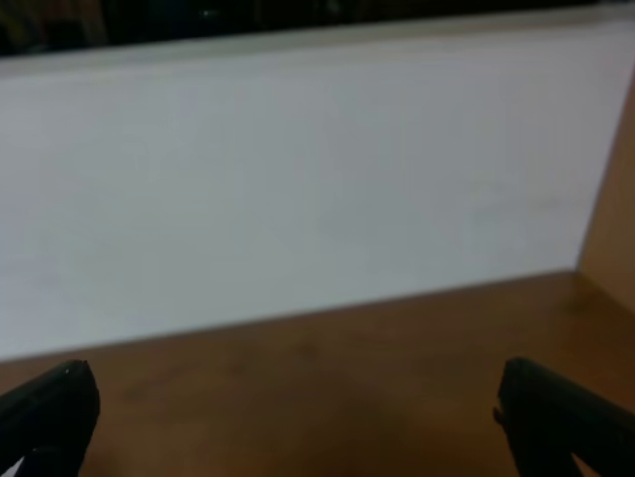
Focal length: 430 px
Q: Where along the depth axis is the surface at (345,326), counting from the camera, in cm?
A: approximately 61.8 centimeters
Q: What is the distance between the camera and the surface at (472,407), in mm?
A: approximately 488 millimeters
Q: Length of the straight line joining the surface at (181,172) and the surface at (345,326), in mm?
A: approximately 309 millimeters
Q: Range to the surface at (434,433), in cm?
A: approximately 45.8 centimeters
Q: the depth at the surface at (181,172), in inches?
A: approximately 20.0 inches
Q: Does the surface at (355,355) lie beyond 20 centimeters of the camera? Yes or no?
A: yes
